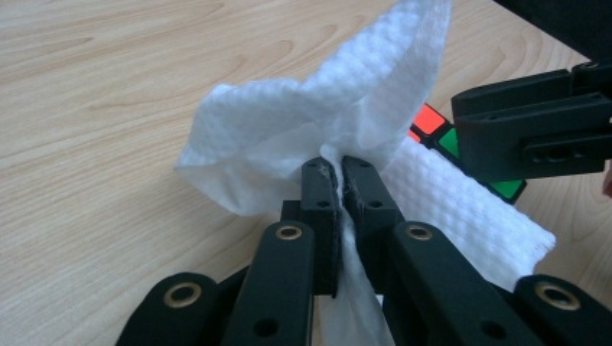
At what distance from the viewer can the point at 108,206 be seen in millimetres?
139

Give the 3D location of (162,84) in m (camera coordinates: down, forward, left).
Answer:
(-0.053, 0.186, 0.086)

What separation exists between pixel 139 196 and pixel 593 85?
0.190 meters

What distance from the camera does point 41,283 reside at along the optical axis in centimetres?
11.8

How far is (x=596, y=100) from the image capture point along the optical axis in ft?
0.294

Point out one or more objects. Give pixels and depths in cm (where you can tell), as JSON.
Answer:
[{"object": "crumpled white wipe", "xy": [311, 123]}, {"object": "cube", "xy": [440, 130], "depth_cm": 12.4}]

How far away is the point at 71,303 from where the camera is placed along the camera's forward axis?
11.6 centimetres

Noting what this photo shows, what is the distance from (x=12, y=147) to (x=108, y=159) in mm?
42

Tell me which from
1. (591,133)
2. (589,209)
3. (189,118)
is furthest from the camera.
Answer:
(589,209)

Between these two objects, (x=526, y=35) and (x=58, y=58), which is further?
(x=526, y=35)

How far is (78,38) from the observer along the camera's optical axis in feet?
0.636

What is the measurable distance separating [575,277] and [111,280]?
0.740 ft

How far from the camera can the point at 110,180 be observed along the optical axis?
146 millimetres

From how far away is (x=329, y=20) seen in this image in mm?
261

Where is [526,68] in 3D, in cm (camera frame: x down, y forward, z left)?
(-9.5, 28.2, -19.9)

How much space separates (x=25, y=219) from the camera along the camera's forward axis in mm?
129

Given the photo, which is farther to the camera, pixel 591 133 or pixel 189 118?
pixel 189 118

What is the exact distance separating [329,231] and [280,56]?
0.181m
